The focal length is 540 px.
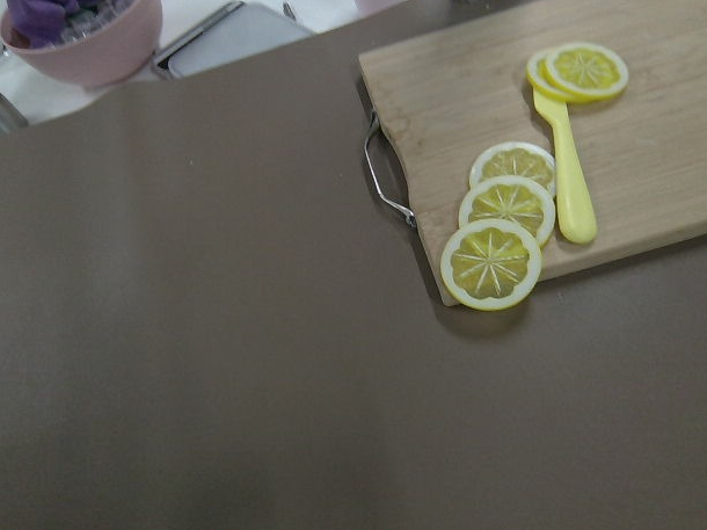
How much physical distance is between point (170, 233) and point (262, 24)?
34.2cm

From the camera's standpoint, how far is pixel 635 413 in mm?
287

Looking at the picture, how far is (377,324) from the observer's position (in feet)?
1.119

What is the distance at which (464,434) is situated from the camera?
11.75 inches

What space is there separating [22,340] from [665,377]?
421 millimetres

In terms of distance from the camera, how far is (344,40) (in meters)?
0.487

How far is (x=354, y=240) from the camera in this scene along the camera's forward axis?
0.376 m

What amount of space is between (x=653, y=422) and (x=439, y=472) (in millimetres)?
115

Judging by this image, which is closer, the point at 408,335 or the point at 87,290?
the point at 408,335

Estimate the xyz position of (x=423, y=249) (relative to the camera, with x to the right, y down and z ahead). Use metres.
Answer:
(0.047, -0.010, 0.362)

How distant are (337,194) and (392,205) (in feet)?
0.155

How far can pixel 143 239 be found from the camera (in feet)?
1.359

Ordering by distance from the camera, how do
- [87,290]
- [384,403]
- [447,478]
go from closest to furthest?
[447,478], [384,403], [87,290]

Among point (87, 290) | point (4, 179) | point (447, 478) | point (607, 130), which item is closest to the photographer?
point (447, 478)

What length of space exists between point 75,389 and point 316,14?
533mm

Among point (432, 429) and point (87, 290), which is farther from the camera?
point (87, 290)

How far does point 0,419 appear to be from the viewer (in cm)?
35.9

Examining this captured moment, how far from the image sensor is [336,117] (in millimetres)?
440

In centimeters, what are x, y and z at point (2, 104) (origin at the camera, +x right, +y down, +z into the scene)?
(-42.4, -19.4, 65.0)

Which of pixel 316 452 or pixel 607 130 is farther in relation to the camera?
pixel 607 130

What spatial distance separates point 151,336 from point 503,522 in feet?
0.819

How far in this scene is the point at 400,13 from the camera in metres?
0.486

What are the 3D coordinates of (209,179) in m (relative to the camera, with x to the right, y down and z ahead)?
(-0.116, -0.069, 0.432)
